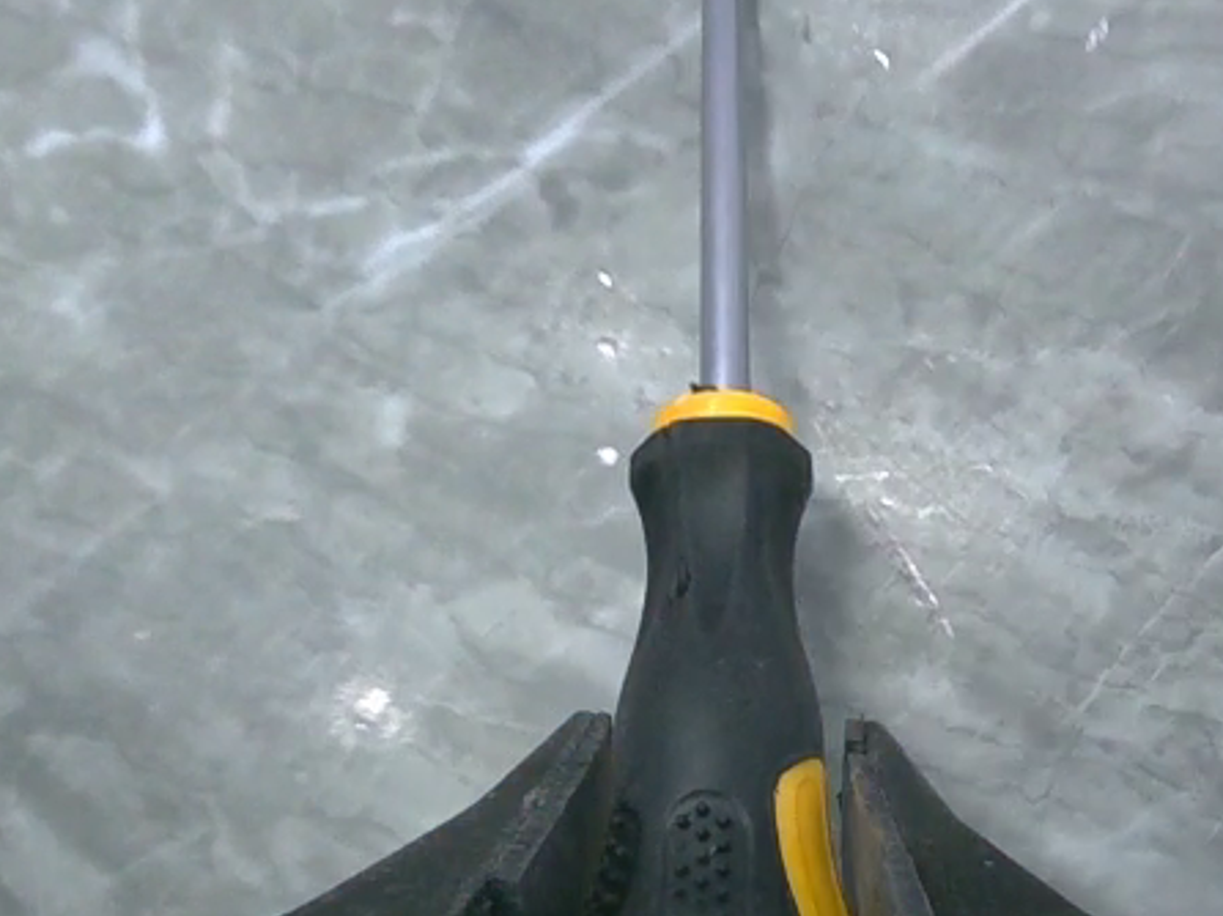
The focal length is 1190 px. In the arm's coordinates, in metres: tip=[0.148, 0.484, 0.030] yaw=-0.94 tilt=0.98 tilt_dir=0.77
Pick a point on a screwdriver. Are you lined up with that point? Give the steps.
Screwdriver: pixel (717, 632)
Spot straight below the gripper: (730, 747)
Gap right in the image ~ 0.005 m
Gap up in the image ~ 0.012 m
Image right, in the arm's axes = (cos(yaw), sin(yaw)) = (cos(-0.94), sin(-0.94)) = (0.590, -0.808)
Image up, in the arm's axes = (-sin(yaw), cos(yaw)) = (0.808, 0.590)
Move = gap right * image right + gap up * image up = 0.005 * (0.590, -0.808) + 0.012 * (0.808, 0.590) = (0.013, 0.003) m
New position = tip + move = (0.148, 0.484) + (0.013, 0.003) = (0.161, 0.487) m
Length of the move = sqrt(0.013**2 + 0.003**2) = 0.013 m
Lined up (within 0.02 m)? 0.013 < 0.02, so yes
